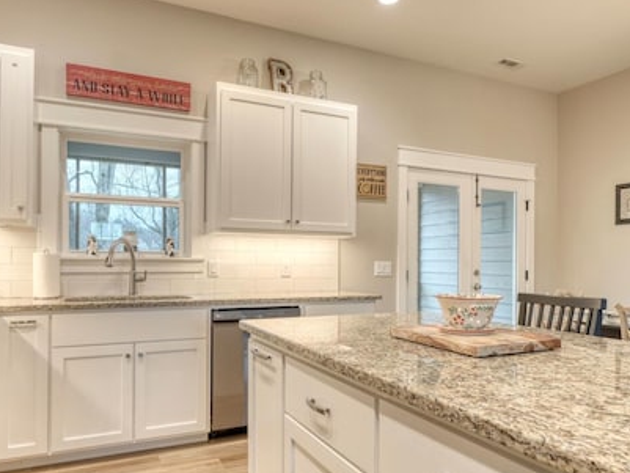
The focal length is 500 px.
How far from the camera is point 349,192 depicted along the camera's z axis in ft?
12.3

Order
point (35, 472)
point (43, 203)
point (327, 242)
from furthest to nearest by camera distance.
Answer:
point (327, 242) → point (43, 203) → point (35, 472)

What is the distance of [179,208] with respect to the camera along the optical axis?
3.58 m

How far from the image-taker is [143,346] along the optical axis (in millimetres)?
2883

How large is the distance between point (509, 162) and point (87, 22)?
3681mm

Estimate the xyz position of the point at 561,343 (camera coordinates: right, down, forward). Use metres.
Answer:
(0.72, 0.31, 1.41)

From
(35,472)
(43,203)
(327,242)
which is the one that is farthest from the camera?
(327,242)

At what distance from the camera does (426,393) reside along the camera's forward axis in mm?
869

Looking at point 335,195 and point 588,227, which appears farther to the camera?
point 588,227

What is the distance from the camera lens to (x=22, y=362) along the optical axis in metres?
2.63

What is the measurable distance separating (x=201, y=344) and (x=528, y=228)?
3411 mm

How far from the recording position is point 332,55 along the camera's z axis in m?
4.05

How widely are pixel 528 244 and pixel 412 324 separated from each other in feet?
11.5

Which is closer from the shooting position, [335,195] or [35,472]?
[35,472]

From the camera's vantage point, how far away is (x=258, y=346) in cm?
174

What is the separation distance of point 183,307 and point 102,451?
924 millimetres

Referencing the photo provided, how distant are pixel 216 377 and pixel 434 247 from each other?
7.62ft

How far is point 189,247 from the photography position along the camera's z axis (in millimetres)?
3548

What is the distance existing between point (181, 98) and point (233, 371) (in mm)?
1876

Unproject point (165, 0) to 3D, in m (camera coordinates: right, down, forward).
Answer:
(-1.00, -1.58, 3.52)

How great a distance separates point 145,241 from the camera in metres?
3.49

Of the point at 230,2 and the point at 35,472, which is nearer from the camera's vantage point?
the point at 35,472

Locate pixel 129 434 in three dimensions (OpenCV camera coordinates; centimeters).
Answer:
(-106, 113, 282)
